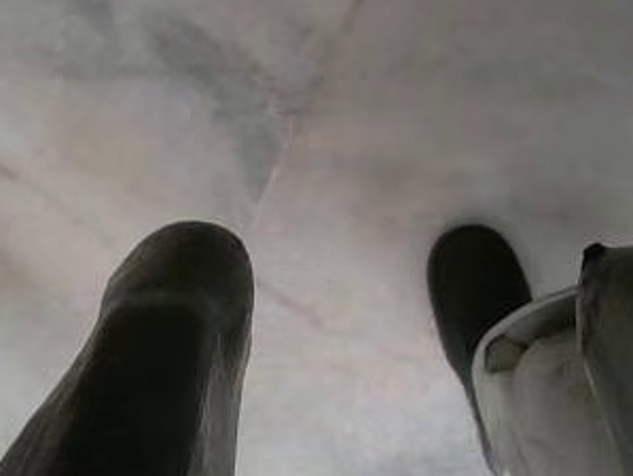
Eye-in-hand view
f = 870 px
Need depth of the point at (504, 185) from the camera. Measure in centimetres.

The depth is 63.8 centimetres.

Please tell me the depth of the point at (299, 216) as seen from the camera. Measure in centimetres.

That's 65.1 centimetres.

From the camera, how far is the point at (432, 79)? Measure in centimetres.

Depth: 63.6 centimetres.

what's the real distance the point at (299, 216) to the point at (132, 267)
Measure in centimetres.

Straight line: 54.7 centimetres.

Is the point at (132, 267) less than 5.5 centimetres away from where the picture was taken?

no

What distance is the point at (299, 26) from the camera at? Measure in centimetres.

I'd say 63.9 centimetres.

